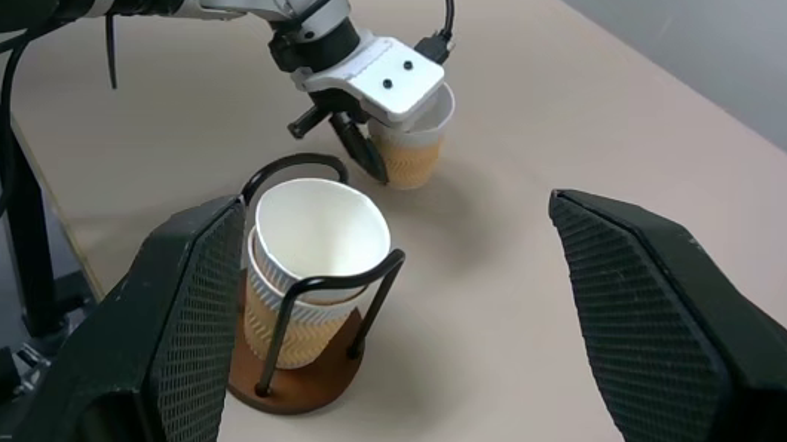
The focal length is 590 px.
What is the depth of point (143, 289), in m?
0.071
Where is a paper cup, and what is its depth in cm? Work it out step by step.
Position in the image: (321, 227)
Edges: (253, 244), (380, 213)
Size in the image = sqrt((380 - 253)**2 + (244 - 213)**2) = 131 px
Physical size ~ 7.2 cm
Depth = focal length * physical size / size in the image = 590 * 7.2 / 131 = 32.4 cm
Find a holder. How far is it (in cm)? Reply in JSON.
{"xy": [308, 387], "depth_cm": 34.8}
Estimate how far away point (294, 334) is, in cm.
31.7
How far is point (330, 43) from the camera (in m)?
0.392
